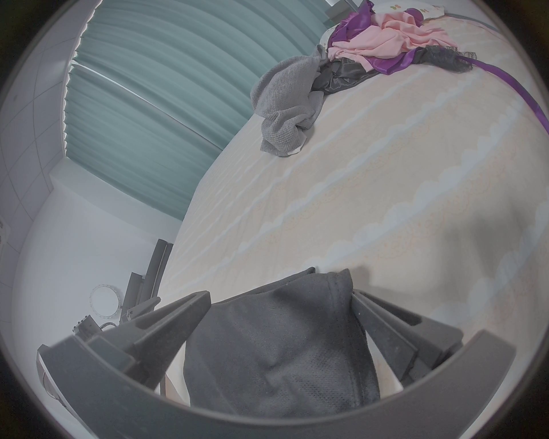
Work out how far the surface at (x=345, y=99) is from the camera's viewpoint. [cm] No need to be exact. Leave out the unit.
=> 20
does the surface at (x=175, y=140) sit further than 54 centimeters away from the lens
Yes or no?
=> yes
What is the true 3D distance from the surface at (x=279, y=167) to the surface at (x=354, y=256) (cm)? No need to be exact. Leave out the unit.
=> 20
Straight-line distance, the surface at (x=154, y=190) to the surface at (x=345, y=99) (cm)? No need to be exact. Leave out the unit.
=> 245
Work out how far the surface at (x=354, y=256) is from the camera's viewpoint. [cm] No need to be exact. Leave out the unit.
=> 11
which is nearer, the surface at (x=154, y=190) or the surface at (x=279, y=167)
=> surface at (x=279, y=167)
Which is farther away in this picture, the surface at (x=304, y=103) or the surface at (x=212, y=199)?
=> surface at (x=212, y=199)
